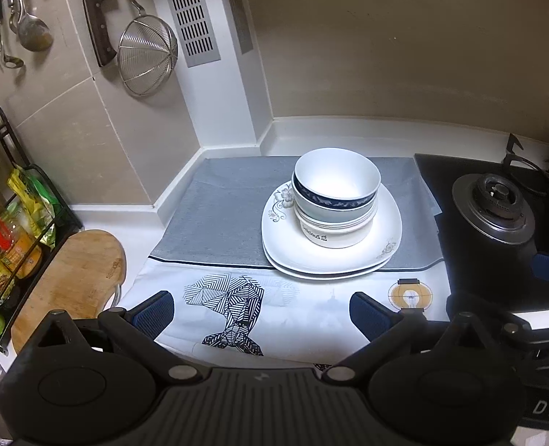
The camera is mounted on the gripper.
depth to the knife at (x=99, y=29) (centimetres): 27
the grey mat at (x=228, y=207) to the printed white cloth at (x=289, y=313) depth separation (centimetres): 18
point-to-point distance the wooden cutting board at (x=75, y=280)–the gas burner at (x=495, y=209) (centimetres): 82
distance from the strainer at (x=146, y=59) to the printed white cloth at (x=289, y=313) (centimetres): 46
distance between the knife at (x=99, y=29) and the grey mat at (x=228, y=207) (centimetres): 41
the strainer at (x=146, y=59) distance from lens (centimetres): 36
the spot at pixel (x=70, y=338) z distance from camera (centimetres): 6
